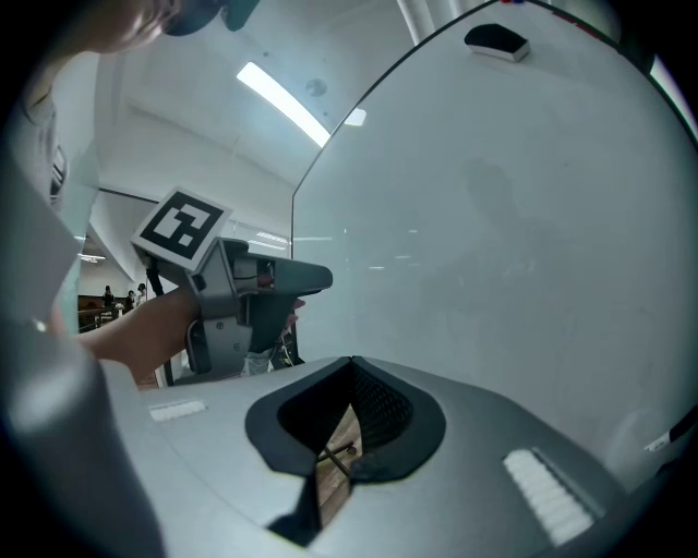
Please report how much more distance separates the camera from the spot at pixel [335, 280] than from the spot at pixel [392, 220].
a) 8 centimeters b) 4 centimeters c) 32 centimeters d) 16 centimeters
-> d
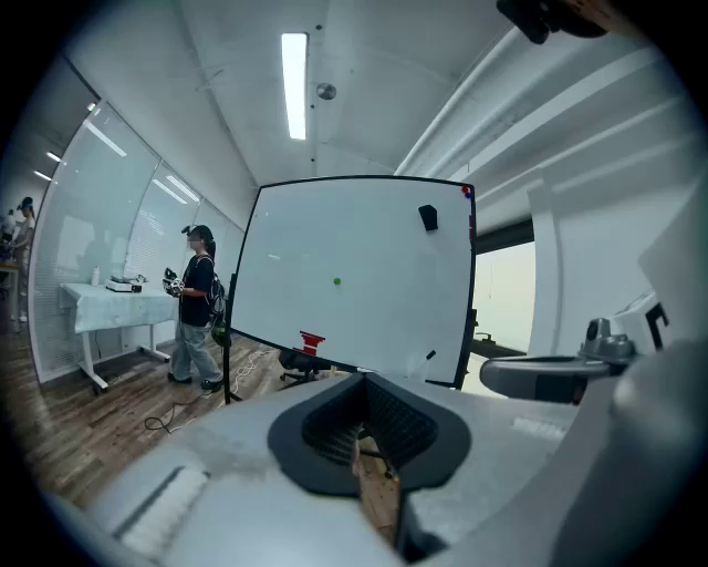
Please report how much more distance separates the camera from the spot at pixel [239, 339] than from the spot at pixel [429, 228].
a) 175 centimeters b) 304 centimeters c) 58 centimeters d) 101 centimeters
-> a
